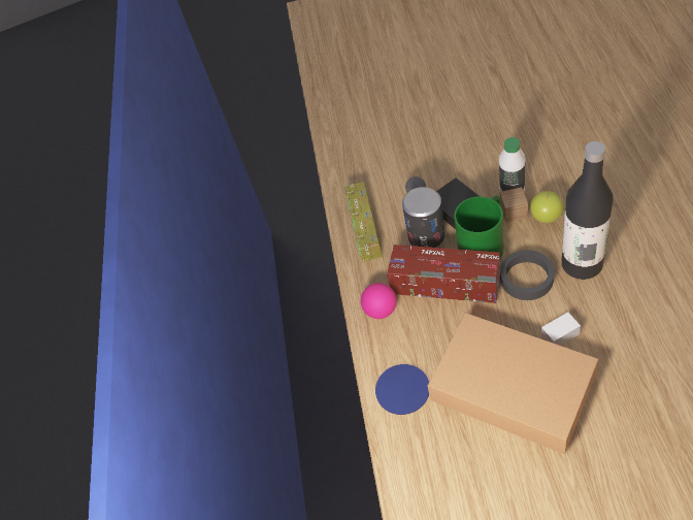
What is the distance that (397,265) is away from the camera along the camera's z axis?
4.572 feet

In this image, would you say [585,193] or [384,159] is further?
[384,159]

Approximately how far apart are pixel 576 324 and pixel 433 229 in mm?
320

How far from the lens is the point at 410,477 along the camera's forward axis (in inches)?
48.03

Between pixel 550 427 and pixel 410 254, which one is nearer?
pixel 550 427

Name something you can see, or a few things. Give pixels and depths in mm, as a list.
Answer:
- coaster (402, 389): 1312 mm
- can (424, 217): 1405 mm
- bottle (587, 218): 1248 mm

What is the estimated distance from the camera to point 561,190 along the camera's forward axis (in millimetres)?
1518

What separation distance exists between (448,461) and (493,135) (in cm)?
74.6

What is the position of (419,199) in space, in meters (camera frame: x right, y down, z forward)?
(0.137, -0.114, 1.424)

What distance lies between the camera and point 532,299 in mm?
1376

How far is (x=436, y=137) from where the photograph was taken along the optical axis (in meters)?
1.670

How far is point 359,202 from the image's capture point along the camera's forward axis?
1538 mm

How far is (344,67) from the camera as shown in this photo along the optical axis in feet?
6.138

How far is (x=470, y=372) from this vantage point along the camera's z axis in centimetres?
124.9

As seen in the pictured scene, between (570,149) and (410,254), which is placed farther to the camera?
(570,149)

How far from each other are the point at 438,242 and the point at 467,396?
14.15 inches

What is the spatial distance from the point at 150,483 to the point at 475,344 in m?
0.566

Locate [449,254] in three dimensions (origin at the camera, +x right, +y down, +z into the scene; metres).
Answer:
(0.189, -0.011, 1.388)
